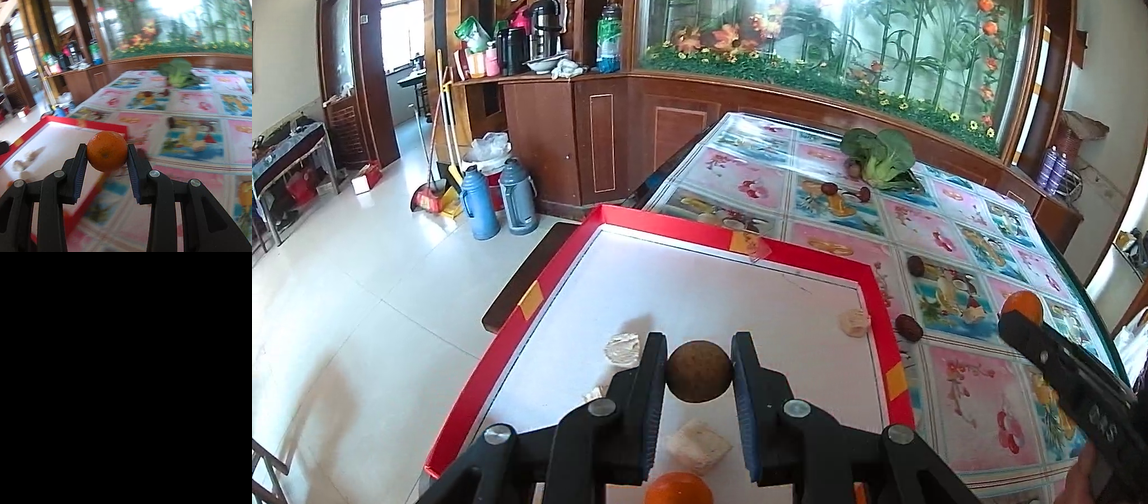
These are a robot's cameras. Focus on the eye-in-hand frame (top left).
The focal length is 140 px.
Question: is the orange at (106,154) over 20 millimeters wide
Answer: yes

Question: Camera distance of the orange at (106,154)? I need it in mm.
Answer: 102 millimeters

